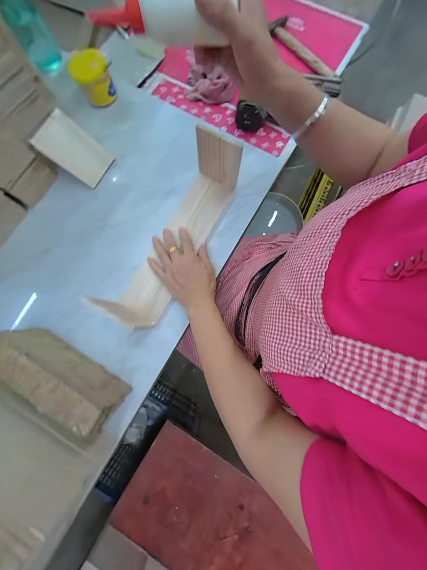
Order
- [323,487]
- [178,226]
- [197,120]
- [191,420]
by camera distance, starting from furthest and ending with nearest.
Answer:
[191,420] → [197,120] → [178,226] → [323,487]

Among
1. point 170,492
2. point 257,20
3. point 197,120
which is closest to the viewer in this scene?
point 257,20

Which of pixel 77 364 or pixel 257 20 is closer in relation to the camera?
pixel 257 20

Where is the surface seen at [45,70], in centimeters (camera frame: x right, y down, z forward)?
(-41.5, -52.7, 50.5)

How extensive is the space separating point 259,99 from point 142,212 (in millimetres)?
287

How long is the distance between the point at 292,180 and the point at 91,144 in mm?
1163

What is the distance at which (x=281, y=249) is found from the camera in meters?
0.431

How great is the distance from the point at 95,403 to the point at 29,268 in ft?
1.042

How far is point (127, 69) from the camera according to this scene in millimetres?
524

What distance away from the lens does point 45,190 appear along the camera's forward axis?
17.29 inches

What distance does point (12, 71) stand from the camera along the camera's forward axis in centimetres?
31.3

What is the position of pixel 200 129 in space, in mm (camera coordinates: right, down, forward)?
(-22, -261, 345)

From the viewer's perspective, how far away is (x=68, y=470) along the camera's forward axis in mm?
263

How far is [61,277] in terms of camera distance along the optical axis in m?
0.417

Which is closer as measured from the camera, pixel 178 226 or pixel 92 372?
pixel 92 372

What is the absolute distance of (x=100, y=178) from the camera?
0.451 meters

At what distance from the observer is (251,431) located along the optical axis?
22.4 centimetres

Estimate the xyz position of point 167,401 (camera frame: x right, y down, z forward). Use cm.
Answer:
(-18.7, 47.3, 83.7)

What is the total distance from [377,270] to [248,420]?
0.203 metres

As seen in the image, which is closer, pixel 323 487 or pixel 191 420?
pixel 323 487

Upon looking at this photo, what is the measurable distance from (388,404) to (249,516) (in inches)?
27.66

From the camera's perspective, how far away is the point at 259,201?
457mm

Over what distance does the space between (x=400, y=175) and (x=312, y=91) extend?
0.599 feet
